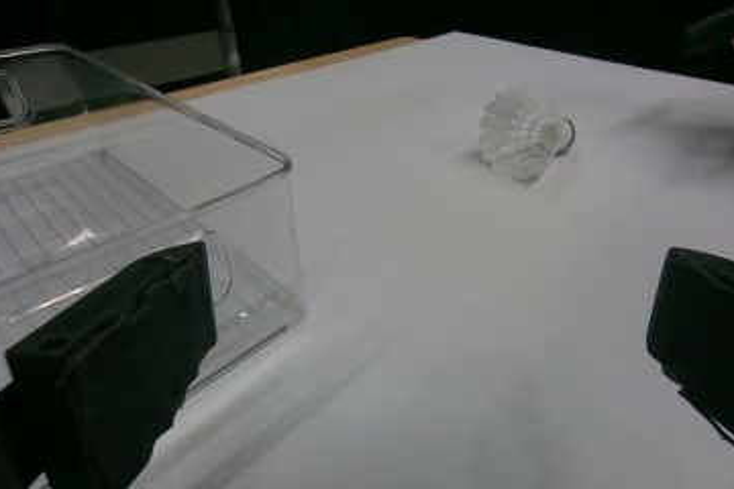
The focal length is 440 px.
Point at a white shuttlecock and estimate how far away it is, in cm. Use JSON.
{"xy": [529, 135], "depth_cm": 31.6}
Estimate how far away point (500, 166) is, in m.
0.326
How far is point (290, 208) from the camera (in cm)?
16.6
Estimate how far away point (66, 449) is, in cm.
5.7
